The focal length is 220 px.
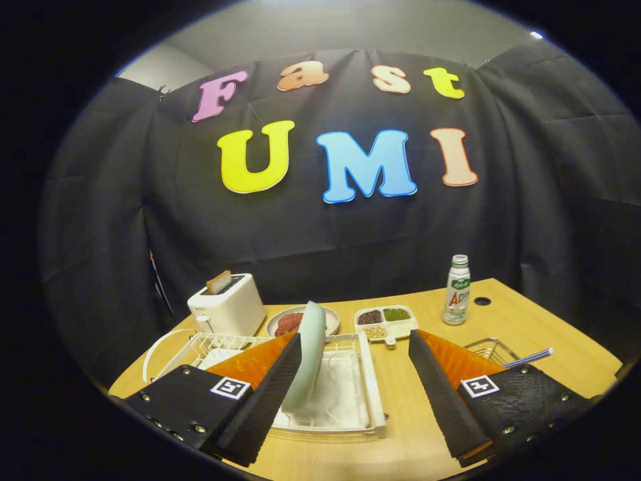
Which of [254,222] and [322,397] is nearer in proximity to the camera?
[322,397]

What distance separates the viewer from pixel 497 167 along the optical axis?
686 mm

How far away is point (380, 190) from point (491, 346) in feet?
2.22

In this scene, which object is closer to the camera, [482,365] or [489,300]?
[482,365]

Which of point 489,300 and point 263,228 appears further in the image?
point 263,228

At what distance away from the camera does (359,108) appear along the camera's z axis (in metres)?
0.73

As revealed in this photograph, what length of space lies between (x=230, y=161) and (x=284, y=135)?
23.8 centimetres

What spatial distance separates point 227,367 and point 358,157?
0.82 m

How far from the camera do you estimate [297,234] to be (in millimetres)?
796

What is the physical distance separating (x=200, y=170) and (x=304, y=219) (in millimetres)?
521

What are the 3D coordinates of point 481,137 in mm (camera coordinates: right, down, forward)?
(691, -556, 685)

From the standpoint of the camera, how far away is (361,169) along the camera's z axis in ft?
2.50

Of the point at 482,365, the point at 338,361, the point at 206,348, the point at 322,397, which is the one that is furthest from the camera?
the point at 206,348

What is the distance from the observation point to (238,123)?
0.76 meters

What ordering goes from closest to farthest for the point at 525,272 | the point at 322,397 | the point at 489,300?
1. the point at 322,397
2. the point at 489,300
3. the point at 525,272

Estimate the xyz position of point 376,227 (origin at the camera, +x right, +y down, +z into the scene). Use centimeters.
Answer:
(20.6, -5.6, 78.5)

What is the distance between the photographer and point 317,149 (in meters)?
0.76

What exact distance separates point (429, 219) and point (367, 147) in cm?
40.1

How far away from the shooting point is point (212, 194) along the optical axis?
0.79 meters

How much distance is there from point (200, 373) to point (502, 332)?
0.54 metres

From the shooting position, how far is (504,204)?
2.305 feet

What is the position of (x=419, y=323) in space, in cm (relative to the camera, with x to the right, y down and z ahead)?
(23.6, 23.3, 46.0)

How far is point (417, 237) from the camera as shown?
78.1cm
